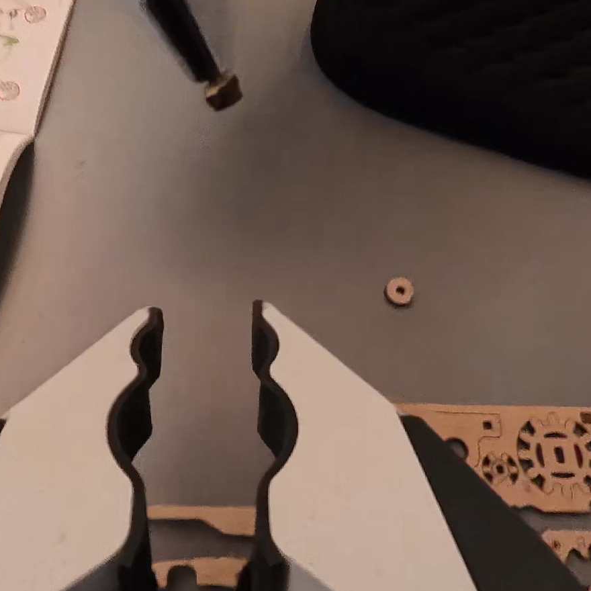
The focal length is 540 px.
**Question:** Tell me how far into the scene the spot at pixel (5, 389) sits, measured from the camera. [centimetres] Roughly is fine.
**Answer:** 18 cm

**Question:** What's the length of the vector from the spot at pixel (450, 582) to the spot at pixel (248, 87), in centimetres? Roughly is fine.
**Answer:** 23 cm

**Question:** What's the as-the-crow-flies distance from the spot at pixel (5, 389) to the spot at pixel (78, 364), in centimetres? Roughly is fine.
**Answer:** 10 cm

**Question:** So how far away from us is the spot at pixel (78, 364) in this picture, in centimetres? Roughly is fine.
**Answer:** 10 cm

**Question:** Which one is deeper in the image, the spot at pixel (148, 477) or the spot at pixel (538, 539)?
**Answer:** the spot at pixel (148, 477)

